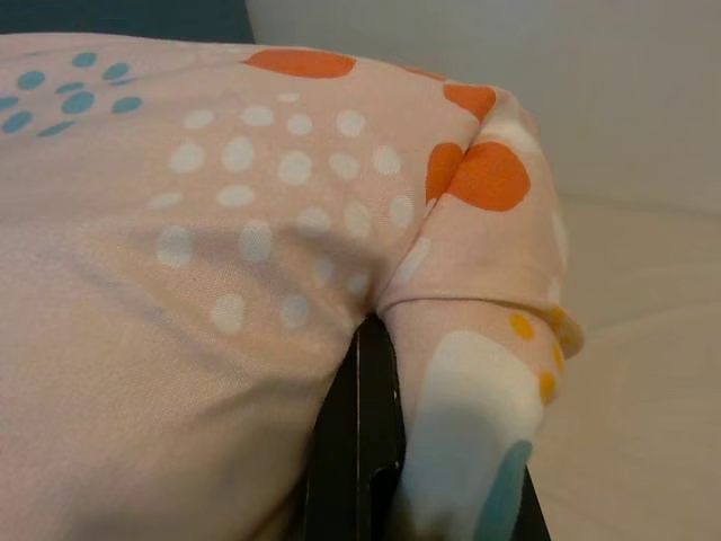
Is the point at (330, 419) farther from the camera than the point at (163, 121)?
No.
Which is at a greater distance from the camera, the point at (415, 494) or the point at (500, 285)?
The point at (500, 285) is further.
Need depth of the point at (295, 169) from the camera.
Depth: 92 mm.
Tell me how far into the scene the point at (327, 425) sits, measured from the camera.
Close to 73 mm.
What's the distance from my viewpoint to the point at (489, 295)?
The point at (489, 295) sits about 85 mm away.
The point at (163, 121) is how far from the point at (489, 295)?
It comes to 78 mm.
